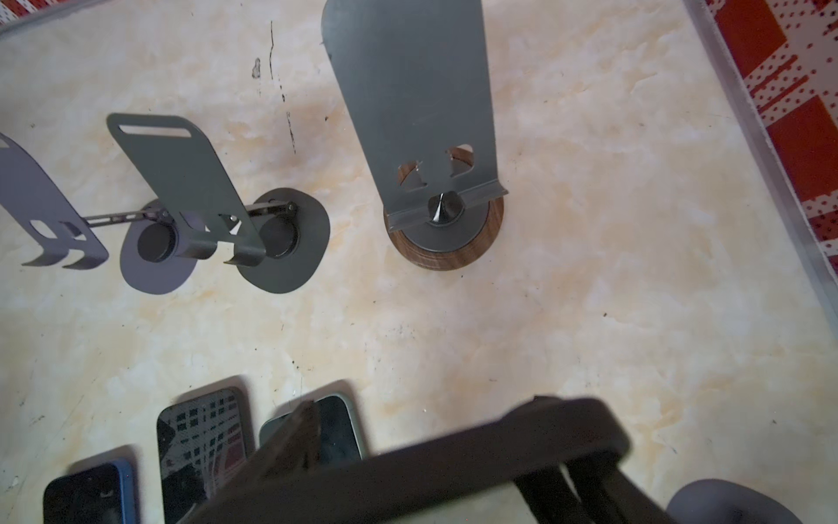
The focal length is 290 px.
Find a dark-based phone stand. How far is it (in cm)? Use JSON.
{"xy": [406, 49], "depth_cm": 12.4}
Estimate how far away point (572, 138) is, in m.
0.229
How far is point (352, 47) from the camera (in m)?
0.121
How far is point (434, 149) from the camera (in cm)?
15.1
